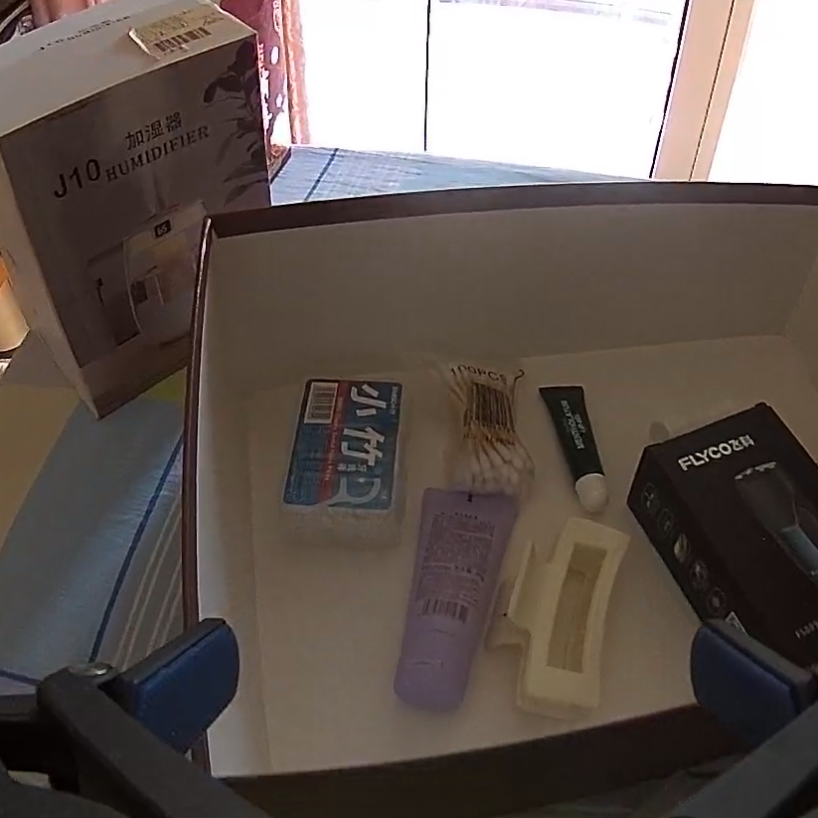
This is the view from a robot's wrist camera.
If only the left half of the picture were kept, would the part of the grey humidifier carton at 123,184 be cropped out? no
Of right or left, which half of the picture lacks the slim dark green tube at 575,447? left
